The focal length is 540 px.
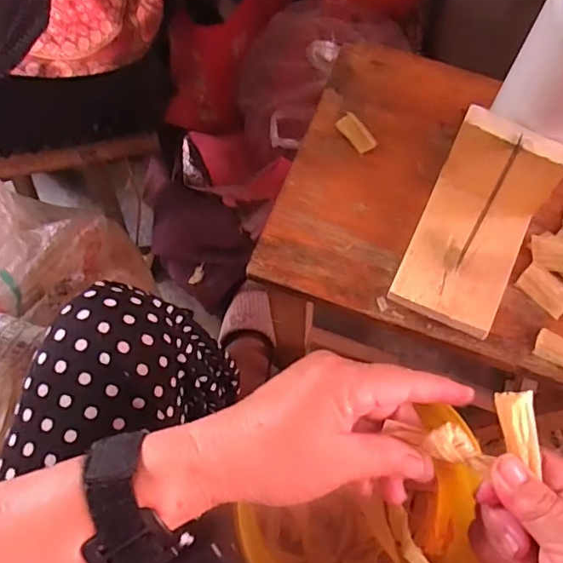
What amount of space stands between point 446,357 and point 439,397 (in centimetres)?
53.6

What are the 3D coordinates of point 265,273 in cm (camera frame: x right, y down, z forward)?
(-1.1, -0.5, 40.6)

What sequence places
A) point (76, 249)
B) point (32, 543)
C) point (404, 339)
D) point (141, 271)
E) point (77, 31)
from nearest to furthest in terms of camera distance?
point (32, 543) → point (77, 31) → point (76, 249) → point (141, 271) → point (404, 339)

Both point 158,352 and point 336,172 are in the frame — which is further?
point 336,172

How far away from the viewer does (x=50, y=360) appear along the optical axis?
34.9 centimetres

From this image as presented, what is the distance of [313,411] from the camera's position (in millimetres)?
253

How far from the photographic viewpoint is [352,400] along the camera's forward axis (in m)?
0.26

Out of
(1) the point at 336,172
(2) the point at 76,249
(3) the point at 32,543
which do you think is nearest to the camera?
(3) the point at 32,543

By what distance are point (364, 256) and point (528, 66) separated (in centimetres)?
16.5

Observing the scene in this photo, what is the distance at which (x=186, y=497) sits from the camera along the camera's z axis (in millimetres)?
252

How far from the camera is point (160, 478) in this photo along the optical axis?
0.820 ft

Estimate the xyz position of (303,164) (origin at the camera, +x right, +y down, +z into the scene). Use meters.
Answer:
(0.019, -0.093, 0.440)

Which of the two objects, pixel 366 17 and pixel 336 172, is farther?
pixel 366 17

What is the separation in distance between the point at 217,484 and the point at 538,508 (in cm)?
15.4

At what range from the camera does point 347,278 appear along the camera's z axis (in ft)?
1.33

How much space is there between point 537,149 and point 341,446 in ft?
0.77

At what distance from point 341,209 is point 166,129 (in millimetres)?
607

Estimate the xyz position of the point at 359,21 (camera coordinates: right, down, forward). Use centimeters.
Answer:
(10.1, -33.0, 70.1)

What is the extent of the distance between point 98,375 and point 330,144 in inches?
9.85

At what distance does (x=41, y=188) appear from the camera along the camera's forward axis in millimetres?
871

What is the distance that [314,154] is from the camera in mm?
443

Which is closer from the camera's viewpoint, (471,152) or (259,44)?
(471,152)

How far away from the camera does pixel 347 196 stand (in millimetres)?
429
